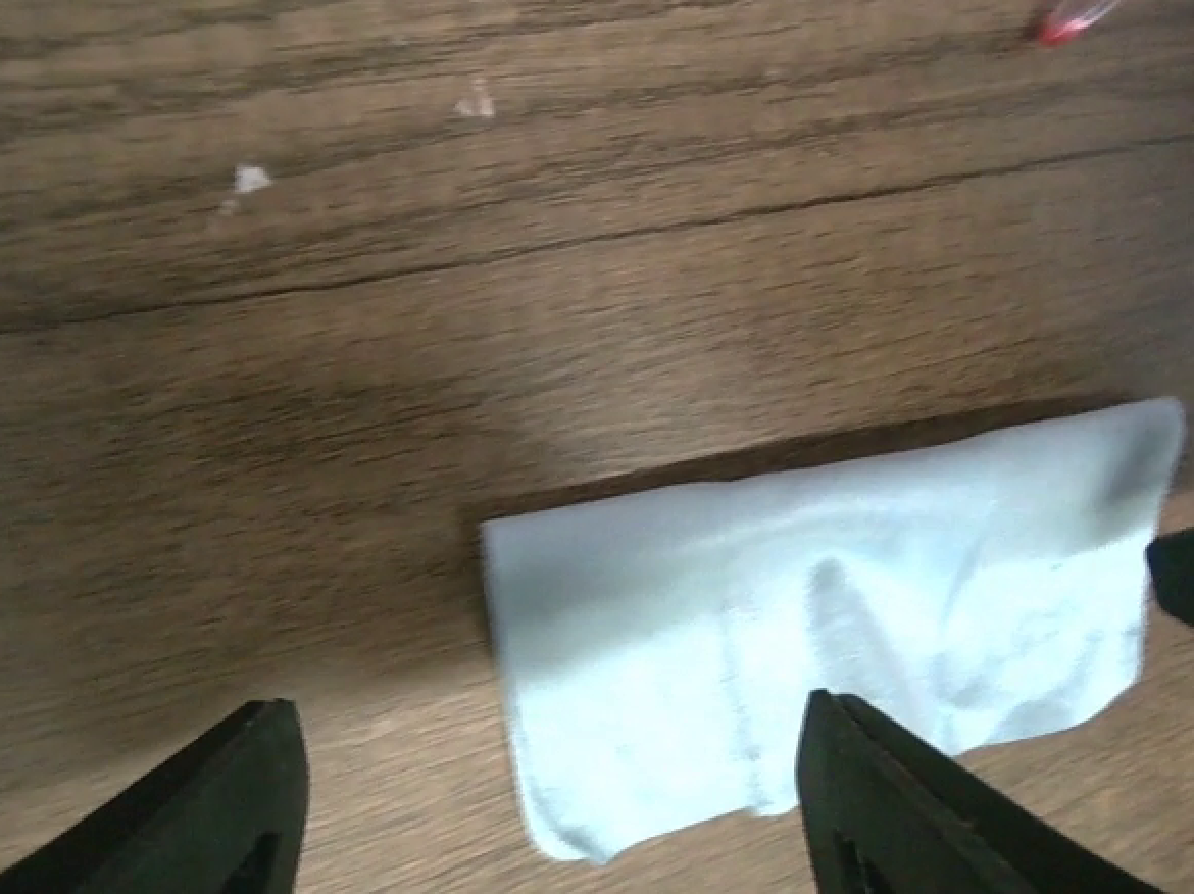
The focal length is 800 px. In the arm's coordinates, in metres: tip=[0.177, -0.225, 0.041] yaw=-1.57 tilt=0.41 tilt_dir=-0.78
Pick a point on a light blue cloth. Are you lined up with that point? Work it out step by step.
Light blue cloth: at (956, 586)
Going straight down, the gripper lands at: (491, 641)
Offset right in the image ≈ 0.089 m
Offset up in the image ≈ 0.001 m
Image right, in the arm's axes = (cos(yaw), sin(yaw)) = (cos(-1.57), sin(-1.57)) = (0.001, -1.000)
Image up, in the arm's axes = (-sin(yaw), cos(yaw)) = (1.000, 0.001)
Move = offset right × image right + offset up × image up = 0.089 × (0.001, -1.000) + 0.001 × (1.000, 0.001) = (0.001, -0.089) m
Goal = tip + move = (0.177, -0.225) + (0.001, -0.089) = (0.178, -0.314) m
Length of the move = √(0.001² + (-0.089)²) = 0.089 m
Lined up (within 0.02 m)? 0.089 ≥ 0.02, so no
